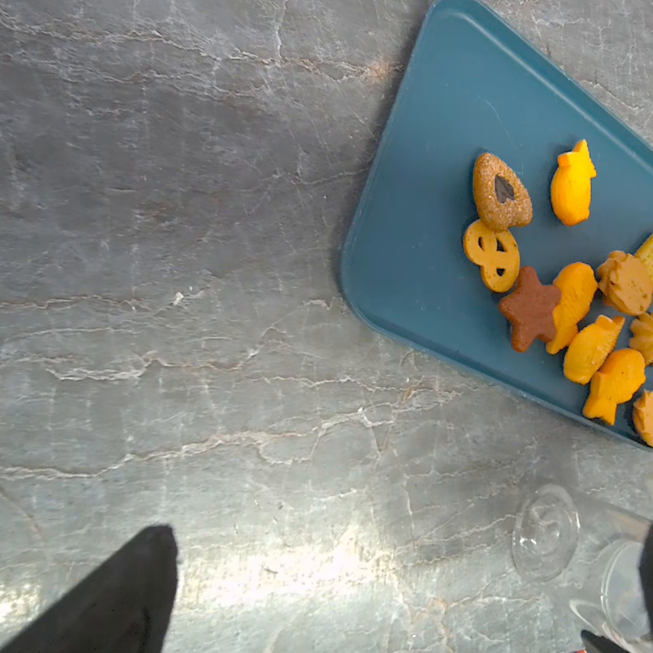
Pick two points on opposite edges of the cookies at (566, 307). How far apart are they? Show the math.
True size ≈ 6.3 cm
Edge pixels: (550, 353), (583, 262)
Apparent size = √((583 − 550)² + (353 − 262)²) = 97 px
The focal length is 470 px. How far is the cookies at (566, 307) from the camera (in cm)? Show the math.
Distance from the camera = focal length × true size / apparent size = 470 × 6.3 / 97 = 30.5 cm
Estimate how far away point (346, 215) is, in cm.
26.9
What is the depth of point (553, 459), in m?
0.326
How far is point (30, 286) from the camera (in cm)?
20.0
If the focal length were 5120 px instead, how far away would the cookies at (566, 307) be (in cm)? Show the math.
Distance from the camera = focal length × true size / apparent size = 5120 × 6.3 / 97 = 332.5 cm
